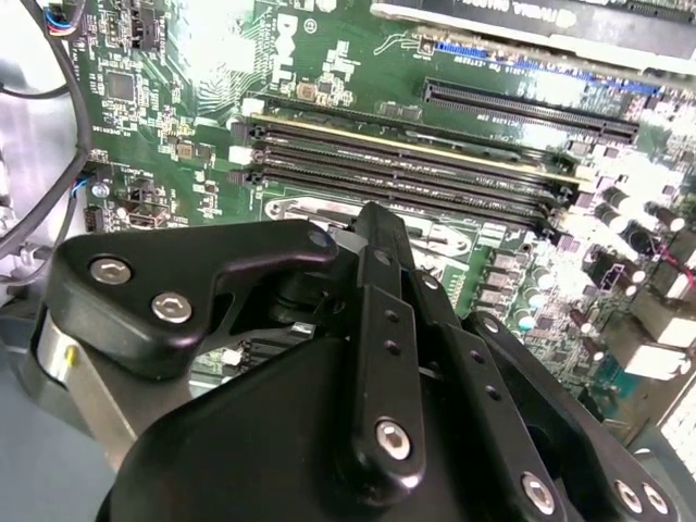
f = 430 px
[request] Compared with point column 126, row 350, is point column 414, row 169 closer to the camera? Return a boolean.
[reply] false
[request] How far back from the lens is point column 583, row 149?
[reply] Roughly 18.9 cm from the viewpoint.
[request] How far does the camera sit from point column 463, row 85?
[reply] It's 18.0 cm away.
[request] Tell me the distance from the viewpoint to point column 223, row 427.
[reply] I'd estimate 6.0 cm.
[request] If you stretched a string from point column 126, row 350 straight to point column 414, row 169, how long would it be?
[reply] Looks like 15.6 cm.
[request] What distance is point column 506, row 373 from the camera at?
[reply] Roughly 10.5 cm from the viewpoint.
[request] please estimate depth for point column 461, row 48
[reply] Its depth is about 16.4 cm.
